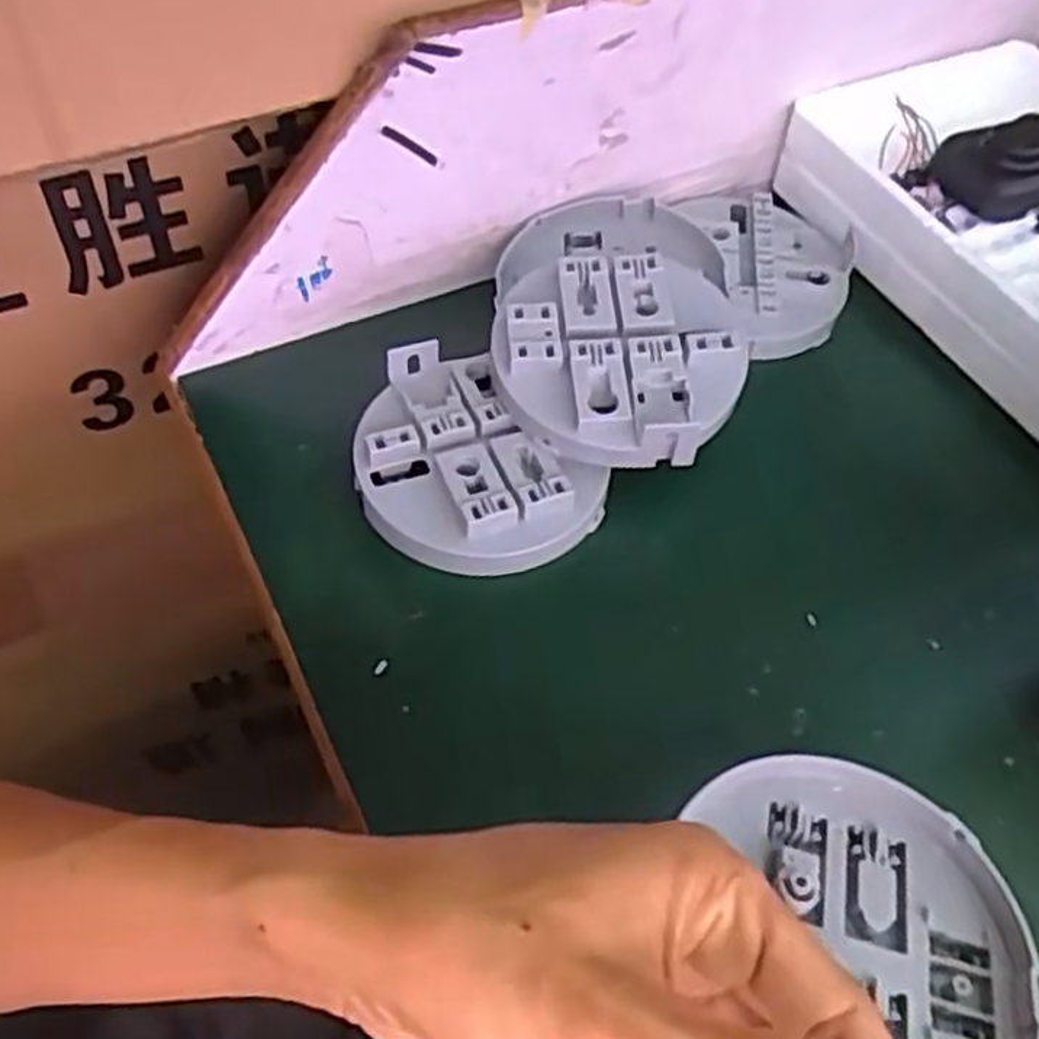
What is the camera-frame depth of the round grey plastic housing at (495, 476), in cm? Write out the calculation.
Edge pixels: (352, 470), (609, 471)
Real size across the line of sight ≈ 10.4 cm
Size in the image = √((609 - 352)² + (471 - 470)²) = 257 px
Focal length ≈ 950 px
Depth = focal length × real size / size in the image = 950 × 10.4 / 257 = 38.4 cm
